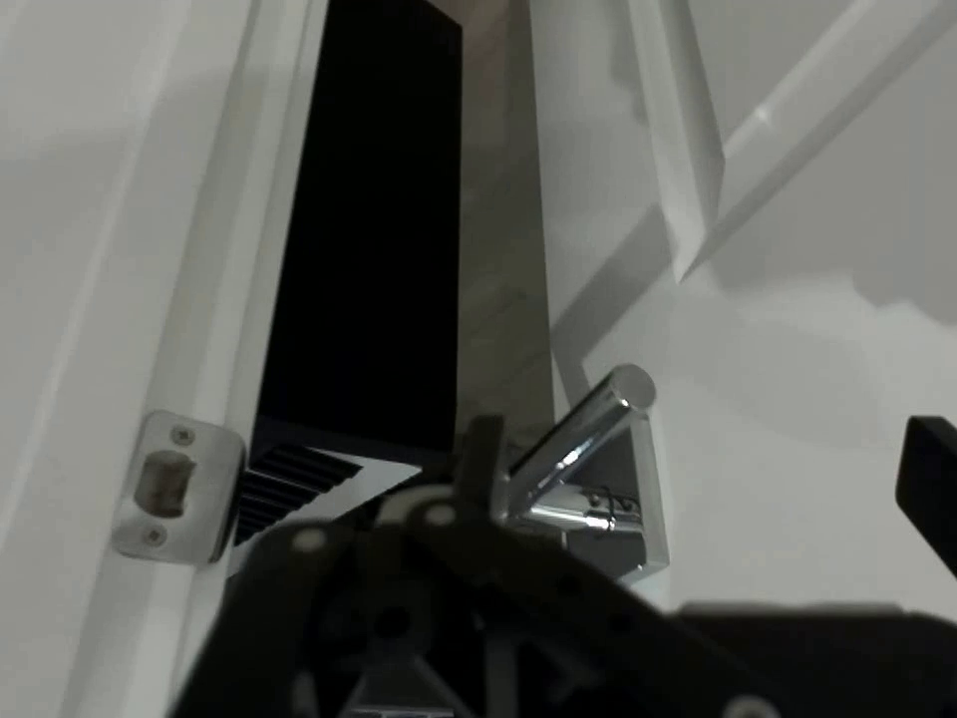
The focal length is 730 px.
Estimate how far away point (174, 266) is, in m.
0.316
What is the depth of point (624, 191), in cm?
42.1
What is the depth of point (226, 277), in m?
0.342
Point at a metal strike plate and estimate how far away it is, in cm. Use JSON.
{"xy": [187, 457], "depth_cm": 29.6}
